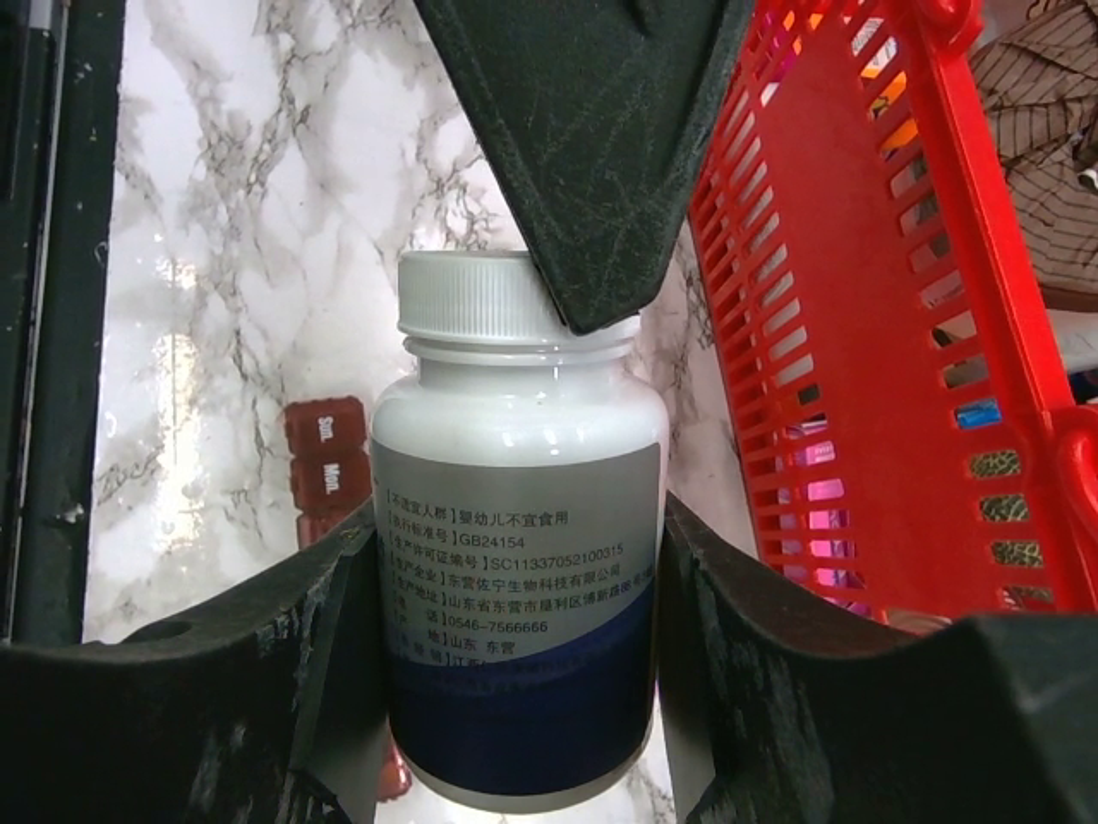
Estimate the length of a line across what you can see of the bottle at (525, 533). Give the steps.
True span ≈ 4.5 cm
Edge pixels: (378, 524), (657, 541)
Span in pixels = √((657 - 378)² + (541 - 524)²) = 280 px
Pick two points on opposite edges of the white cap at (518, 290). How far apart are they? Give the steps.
True span ≈ 1.2 cm
Edge pixels: (517, 343), (520, 252)
Span in pixels = √((520 - 517)² + (343 - 252)²) = 91 px
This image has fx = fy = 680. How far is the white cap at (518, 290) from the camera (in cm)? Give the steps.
Distance from the camera = focal length · true span / span in pixels = 680 · 1.2 / 91 = 9.0 cm
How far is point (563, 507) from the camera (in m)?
0.094
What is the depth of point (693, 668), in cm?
9.7
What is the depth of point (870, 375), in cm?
28.8
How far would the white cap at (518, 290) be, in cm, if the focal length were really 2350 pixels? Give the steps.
Distance from the camera = focal length · true span / span in pixels = 2350 · 1.2 / 91 = 31.0 cm
